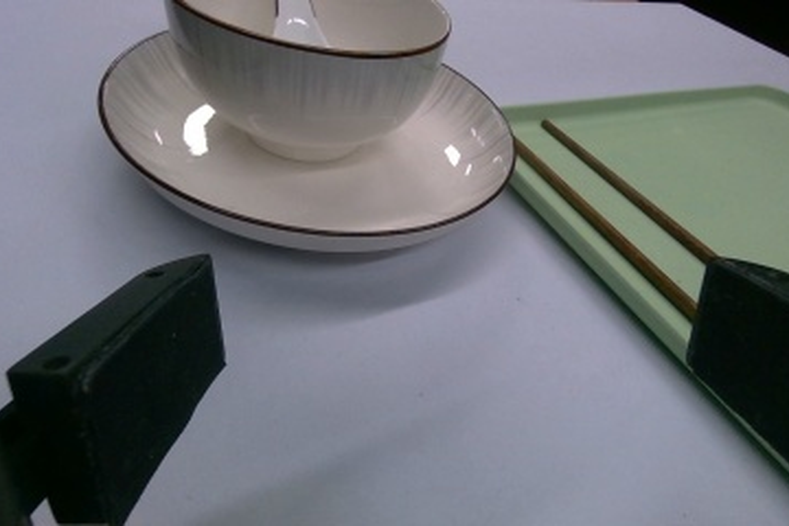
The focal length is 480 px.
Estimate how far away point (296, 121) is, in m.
0.177
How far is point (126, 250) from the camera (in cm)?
18.1
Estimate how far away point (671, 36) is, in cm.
54.1
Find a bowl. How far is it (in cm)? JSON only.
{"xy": [307, 60], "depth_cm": 15.7}
